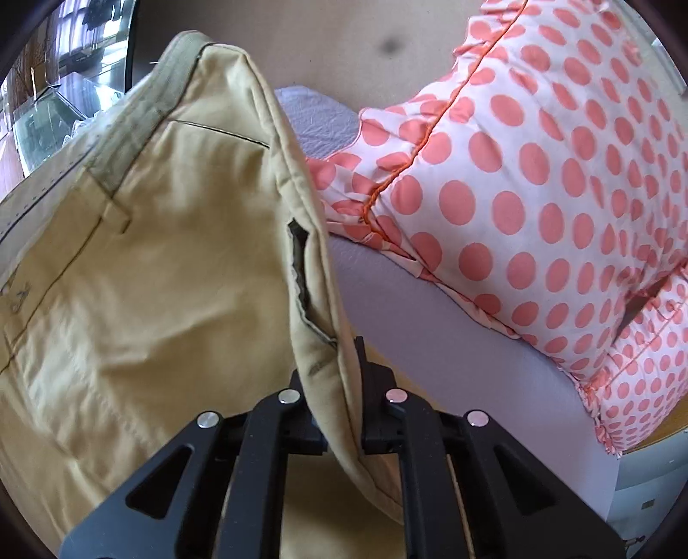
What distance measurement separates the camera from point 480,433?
0.060m

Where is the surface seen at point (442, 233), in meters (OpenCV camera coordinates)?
(0.067, -0.032, 0.169)

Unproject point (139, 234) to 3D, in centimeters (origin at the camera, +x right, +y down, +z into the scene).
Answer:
(-11.0, -2.5, 10.9)

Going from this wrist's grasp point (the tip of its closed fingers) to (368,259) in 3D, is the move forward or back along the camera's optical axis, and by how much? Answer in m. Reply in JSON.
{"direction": "forward", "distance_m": 0.043}

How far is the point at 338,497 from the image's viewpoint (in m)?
0.091

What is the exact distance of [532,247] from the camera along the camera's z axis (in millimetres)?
151

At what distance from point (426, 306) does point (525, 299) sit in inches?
3.34

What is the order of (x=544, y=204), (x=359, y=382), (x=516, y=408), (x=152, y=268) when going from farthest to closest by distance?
(x=516, y=408) → (x=544, y=204) → (x=152, y=268) → (x=359, y=382)

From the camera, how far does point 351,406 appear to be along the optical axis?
7.6 centimetres

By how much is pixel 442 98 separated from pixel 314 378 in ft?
0.740

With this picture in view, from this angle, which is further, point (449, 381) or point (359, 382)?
point (449, 381)

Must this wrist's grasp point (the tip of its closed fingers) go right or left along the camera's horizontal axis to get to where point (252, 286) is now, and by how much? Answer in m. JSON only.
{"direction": "left", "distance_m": 0.044}

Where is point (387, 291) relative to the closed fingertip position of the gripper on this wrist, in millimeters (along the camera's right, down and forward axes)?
(29, -28, 37)

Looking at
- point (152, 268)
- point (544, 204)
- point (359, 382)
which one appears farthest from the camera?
point (544, 204)

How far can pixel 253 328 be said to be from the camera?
114 mm

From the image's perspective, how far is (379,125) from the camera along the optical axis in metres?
0.185

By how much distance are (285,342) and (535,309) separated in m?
0.192

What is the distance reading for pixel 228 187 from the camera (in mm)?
127

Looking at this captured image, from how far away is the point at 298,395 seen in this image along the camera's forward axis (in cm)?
7.8

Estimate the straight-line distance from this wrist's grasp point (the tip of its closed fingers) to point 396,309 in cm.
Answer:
5.0

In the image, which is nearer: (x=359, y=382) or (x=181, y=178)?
(x=359, y=382)

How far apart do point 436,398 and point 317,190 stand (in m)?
0.160

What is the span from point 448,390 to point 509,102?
0.676ft

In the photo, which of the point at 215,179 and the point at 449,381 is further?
the point at 449,381

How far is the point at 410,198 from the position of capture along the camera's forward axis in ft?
0.570

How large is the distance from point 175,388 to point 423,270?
174mm

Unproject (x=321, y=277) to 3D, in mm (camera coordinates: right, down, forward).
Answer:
(-7, -1, 87)
